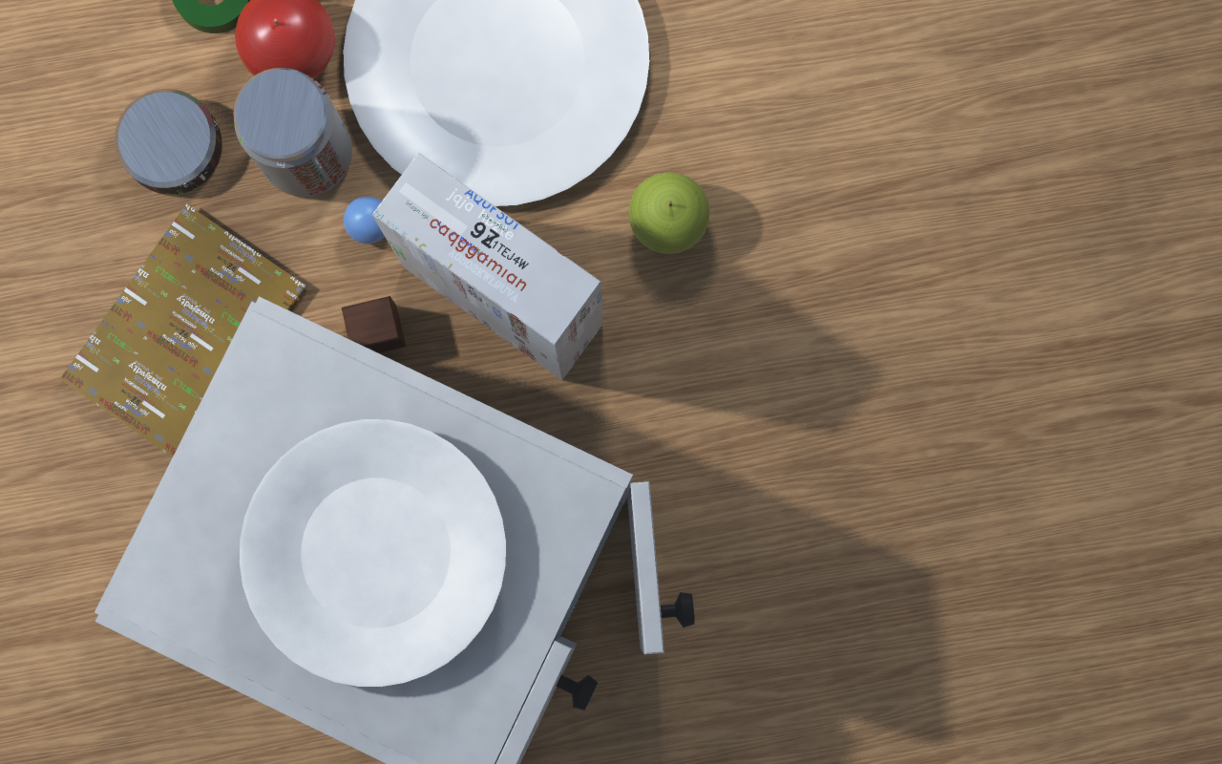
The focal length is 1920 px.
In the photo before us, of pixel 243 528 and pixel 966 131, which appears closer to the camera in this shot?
pixel 243 528

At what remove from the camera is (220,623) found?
1378 mm

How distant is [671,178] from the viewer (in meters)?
1.58

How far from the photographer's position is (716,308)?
162.4 cm

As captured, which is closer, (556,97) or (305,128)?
(305,128)

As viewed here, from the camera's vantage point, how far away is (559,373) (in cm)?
157.4

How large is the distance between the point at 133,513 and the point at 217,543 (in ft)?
0.81

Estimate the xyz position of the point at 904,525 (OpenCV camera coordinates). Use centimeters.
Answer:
(24.5, 12.0, 160.2)

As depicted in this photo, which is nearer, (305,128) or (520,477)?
(520,477)

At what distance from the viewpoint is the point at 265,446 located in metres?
1.39

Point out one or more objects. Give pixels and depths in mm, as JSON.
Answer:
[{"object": "book", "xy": [176, 328], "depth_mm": 1608}, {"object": "box", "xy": [491, 265], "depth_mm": 1407}]

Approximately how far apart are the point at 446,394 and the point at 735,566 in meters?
0.33

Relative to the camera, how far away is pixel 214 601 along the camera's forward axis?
138.0 cm

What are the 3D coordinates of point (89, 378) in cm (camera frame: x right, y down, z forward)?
(-43.6, -0.3, 160.3)

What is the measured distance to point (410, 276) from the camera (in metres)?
1.63

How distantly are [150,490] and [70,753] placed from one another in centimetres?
22.5

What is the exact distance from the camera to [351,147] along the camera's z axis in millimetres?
1633

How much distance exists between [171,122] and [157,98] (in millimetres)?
24
